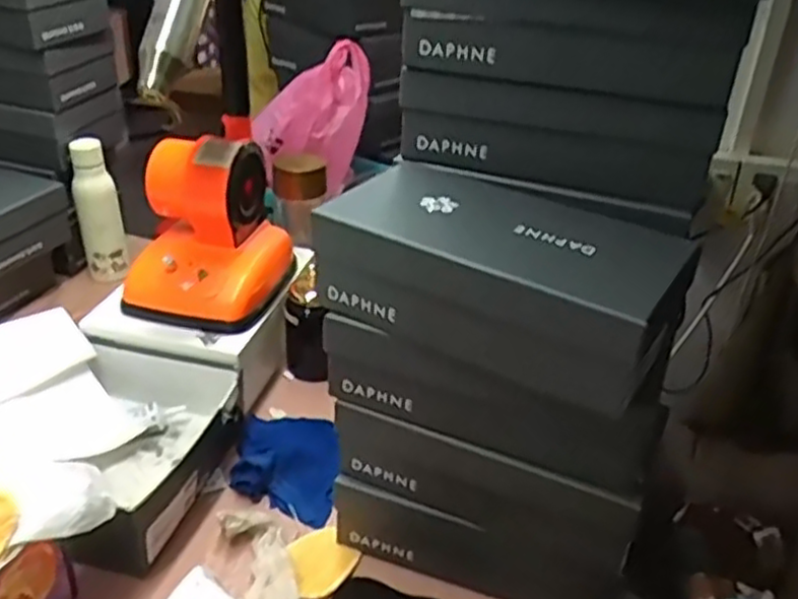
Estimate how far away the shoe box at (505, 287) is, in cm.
68.7
